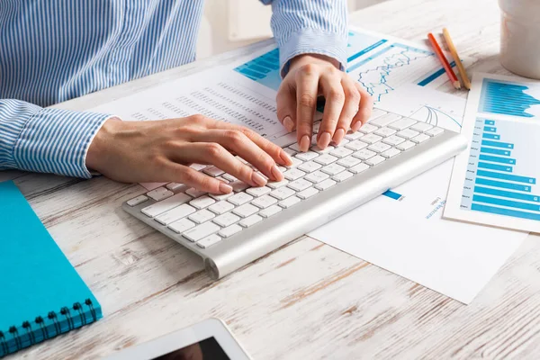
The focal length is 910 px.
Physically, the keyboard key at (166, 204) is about 0.038 m in length.
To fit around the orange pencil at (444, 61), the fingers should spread 0.007 m.
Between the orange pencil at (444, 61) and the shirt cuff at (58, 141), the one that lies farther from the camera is the orange pencil.
